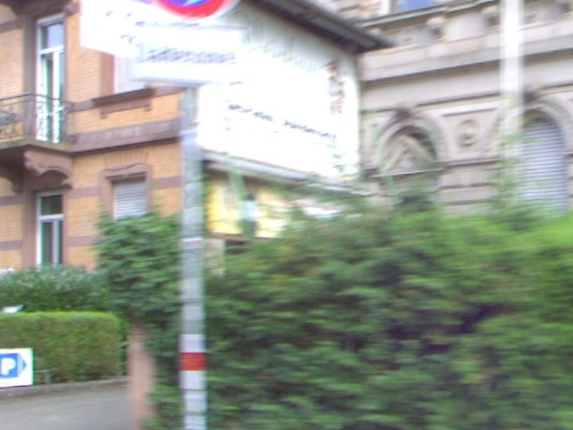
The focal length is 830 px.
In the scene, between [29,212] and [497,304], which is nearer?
[497,304]

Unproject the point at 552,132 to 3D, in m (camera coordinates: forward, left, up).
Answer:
(12.25, -3.99, 1.23)

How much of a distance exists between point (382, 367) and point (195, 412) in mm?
1984

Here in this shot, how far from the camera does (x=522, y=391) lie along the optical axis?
5.52 m

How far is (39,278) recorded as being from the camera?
16953 millimetres

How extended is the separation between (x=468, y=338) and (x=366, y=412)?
97 cm

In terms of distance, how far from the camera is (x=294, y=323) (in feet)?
22.4

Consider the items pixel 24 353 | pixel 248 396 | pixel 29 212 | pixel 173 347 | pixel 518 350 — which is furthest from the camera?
pixel 29 212

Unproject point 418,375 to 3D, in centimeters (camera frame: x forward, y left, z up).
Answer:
(629, -101, -117)

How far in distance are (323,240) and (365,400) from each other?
47.5 inches

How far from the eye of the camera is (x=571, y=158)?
38.4 ft

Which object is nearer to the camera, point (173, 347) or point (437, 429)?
point (437, 429)

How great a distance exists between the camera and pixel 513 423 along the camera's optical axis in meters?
5.59

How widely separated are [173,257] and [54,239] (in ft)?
40.8

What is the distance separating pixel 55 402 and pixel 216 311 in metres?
6.94

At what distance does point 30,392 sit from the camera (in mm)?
13874

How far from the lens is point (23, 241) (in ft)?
65.6

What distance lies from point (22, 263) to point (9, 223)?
1.00 m

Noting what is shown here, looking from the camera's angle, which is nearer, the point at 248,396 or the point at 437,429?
the point at 437,429

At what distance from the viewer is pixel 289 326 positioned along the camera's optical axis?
22.6 feet

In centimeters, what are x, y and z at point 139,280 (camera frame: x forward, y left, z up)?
(790, 128, -58)

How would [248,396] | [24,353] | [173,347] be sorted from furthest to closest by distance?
1. [24,353]
2. [173,347]
3. [248,396]

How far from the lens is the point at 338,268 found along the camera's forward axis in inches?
238
